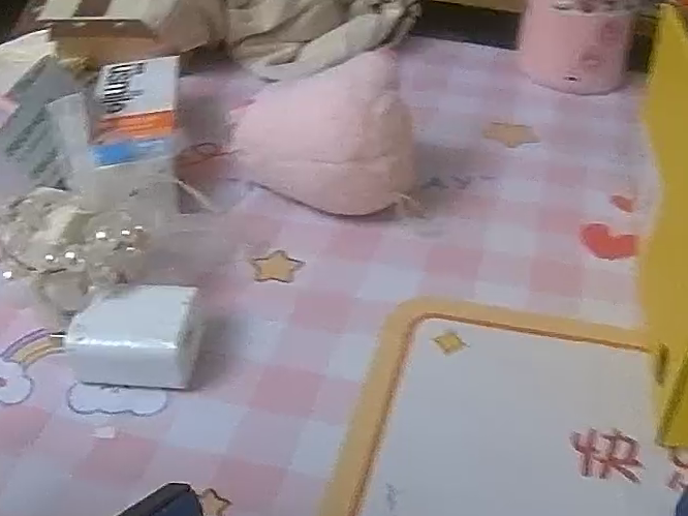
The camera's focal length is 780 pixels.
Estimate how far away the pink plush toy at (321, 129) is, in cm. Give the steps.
True size ≈ 7.6 cm
Opposite edges: (307, 77), (345, 215)
Size in the image = √((345 − 307)² + (215 − 77)²) = 143 px
Depth = focal length × true size / size in the image = 780 × 7.6 / 143 = 41.5 cm
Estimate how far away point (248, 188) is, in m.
0.439
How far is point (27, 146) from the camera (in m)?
0.361
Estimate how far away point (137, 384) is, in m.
0.312
